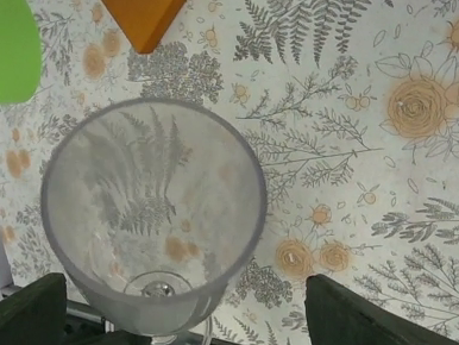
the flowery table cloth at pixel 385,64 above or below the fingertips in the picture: Above
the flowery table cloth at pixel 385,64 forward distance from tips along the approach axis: 0.22 metres
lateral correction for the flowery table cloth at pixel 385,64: Right
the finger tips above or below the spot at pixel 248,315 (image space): Above
